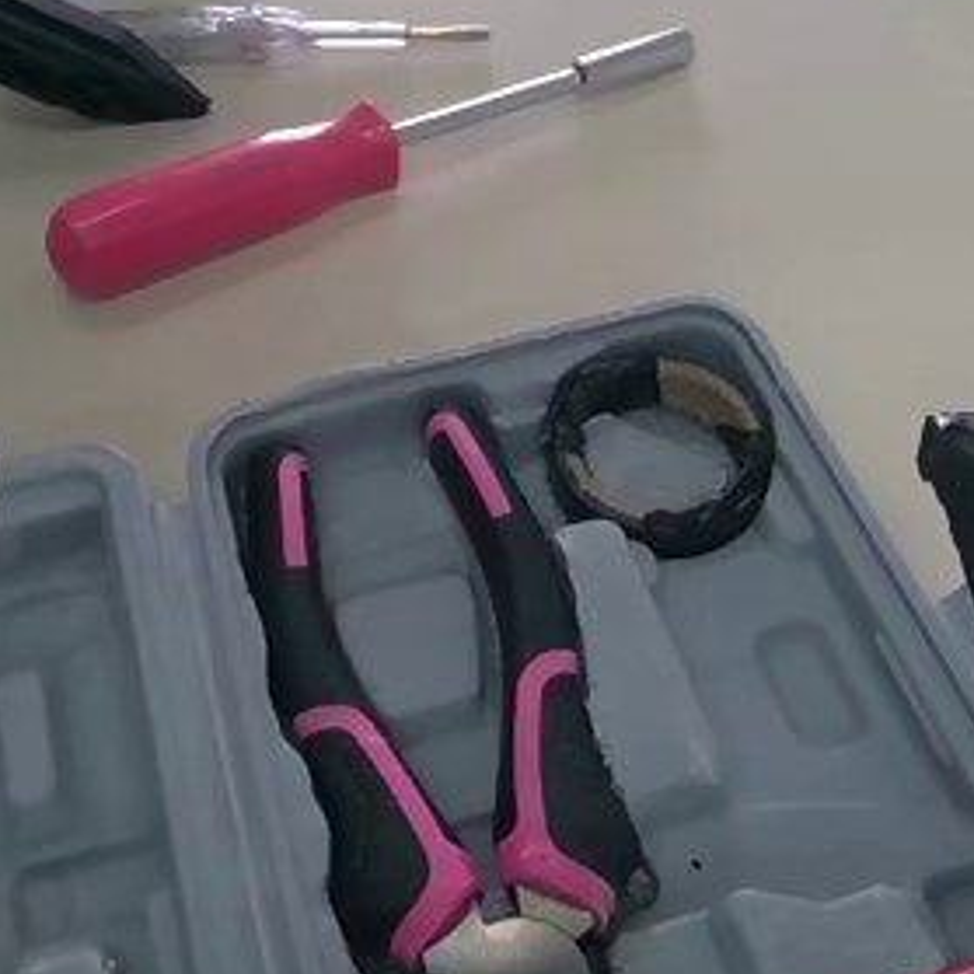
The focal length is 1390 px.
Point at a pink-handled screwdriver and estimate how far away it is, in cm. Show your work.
Position in the image: (137, 228)
Opposite edges: (355, 105), (386, 187)
Apparent span = sqrt((386 - 355)**2 + (187 - 105)**2) = 88 px
Physical span ~ 2.2 cm
Depth = focal length * physical span / apparent span = 1390 * 2.2 / 88 = 34.8 cm
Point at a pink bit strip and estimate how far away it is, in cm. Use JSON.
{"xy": [455, 884], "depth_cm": 21.6}
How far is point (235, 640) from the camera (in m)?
0.25
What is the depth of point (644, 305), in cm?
28.5
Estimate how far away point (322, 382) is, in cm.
28.3
